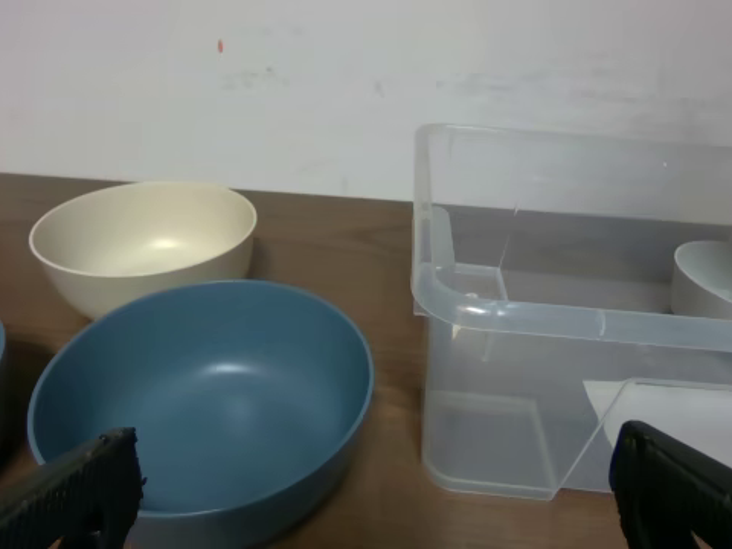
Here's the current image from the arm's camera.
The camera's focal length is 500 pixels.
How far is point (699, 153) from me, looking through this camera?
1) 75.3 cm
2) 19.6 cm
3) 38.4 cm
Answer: 3)
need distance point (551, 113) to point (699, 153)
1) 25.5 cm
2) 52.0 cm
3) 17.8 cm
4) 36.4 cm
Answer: 3)
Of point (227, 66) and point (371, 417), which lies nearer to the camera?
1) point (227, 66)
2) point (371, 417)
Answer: 2)
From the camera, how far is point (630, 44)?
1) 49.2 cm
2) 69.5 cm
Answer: 1)
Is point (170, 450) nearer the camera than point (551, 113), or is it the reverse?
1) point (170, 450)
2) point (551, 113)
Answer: 1)
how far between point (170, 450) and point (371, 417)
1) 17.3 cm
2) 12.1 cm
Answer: 2)
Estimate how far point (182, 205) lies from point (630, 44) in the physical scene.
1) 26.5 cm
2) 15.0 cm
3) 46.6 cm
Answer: 3)
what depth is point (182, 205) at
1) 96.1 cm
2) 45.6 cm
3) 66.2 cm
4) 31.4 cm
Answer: 2)
